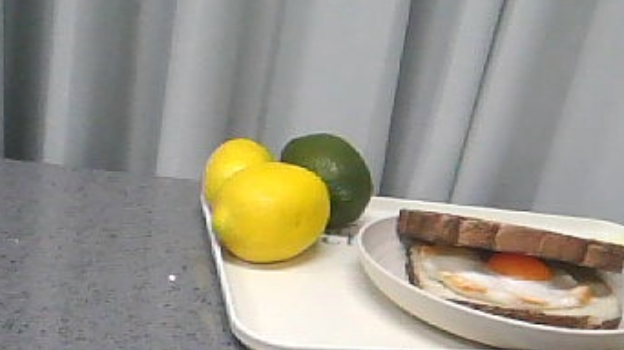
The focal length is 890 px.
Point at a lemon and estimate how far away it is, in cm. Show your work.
Position in the image: (270, 212)
Edge pixels: (212, 211), (329, 211)
Apparent size = 329 − 212 = 117 px
Physical size ≈ 7.7 cm
Distance from the camera = focal length × physical size / apparent size = 890 × 7.7 / 117 = 58.6 cm
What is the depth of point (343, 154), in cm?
64.9
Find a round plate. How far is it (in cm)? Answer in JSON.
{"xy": [389, 276], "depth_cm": 52.2}
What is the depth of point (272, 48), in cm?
74.3
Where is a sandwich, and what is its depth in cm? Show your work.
Position in the image: (519, 272)
Edge pixels: (406, 253), (611, 289)
Apparent size = √((611 − 406)² + (289 − 253)²) = 208 px
Physical size ≈ 13.5 cm
Distance from the camera = focal length × physical size / apparent size = 890 × 13.5 / 208 = 57.8 cm
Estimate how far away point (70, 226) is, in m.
0.58
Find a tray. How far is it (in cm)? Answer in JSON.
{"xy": [311, 308], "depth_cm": 52.8}
